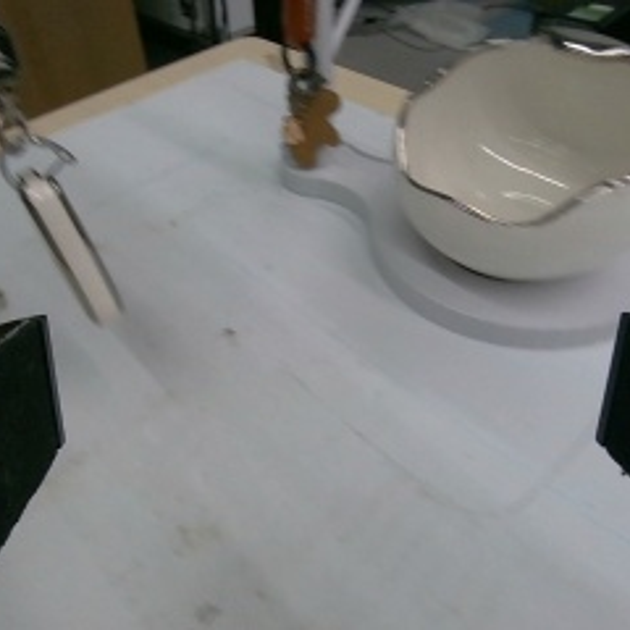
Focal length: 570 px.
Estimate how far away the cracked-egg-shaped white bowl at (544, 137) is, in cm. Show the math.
Actual size ~ 12.8 cm
Edges: (544, 35), (544, 279)
Apparent size = 279 - 35 = 244 px
Depth = focal length * actual size / apparent size = 570 * 12.8 / 244 = 29.9 cm
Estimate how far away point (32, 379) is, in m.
0.087
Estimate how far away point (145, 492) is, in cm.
25.6
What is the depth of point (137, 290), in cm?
35.2
